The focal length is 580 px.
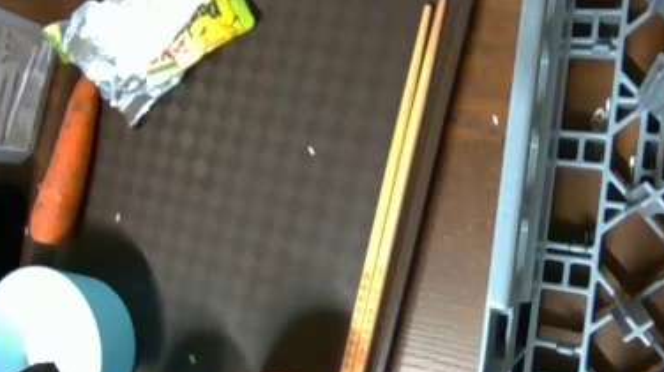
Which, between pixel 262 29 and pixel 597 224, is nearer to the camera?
pixel 597 224

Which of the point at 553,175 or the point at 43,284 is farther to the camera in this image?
the point at 43,284

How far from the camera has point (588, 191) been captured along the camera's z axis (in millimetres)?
302

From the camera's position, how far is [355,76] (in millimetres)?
369

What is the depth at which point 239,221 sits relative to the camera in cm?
39.7

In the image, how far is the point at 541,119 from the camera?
0.825 ft

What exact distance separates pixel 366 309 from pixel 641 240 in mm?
162

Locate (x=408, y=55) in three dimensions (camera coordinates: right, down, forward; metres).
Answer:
(0.048, -0.081, 0.356)

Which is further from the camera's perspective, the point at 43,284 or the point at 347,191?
the point at 43,284

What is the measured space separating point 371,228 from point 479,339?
9.3 cm

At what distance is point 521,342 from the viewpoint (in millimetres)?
288

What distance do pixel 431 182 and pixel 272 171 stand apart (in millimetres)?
109

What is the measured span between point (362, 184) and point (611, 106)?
0.493 feet

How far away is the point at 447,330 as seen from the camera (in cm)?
33.6

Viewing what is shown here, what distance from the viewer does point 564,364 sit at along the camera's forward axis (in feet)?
0.979

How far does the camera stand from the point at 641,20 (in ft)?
0.955

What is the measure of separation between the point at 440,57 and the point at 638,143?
0.123m

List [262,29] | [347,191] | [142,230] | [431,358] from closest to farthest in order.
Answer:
1. [431,358]
2. [347,191]
3. [262,29]
4. [142,230]

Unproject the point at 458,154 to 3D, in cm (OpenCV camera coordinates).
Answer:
(7.6, -1.9, 34.1)

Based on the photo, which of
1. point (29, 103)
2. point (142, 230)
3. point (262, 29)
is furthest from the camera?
point (29, 103)

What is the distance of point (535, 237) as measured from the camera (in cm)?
27.3

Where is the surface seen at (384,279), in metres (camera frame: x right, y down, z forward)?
(0.032, 0.057, 0.348)

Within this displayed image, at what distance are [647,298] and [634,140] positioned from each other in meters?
0.084
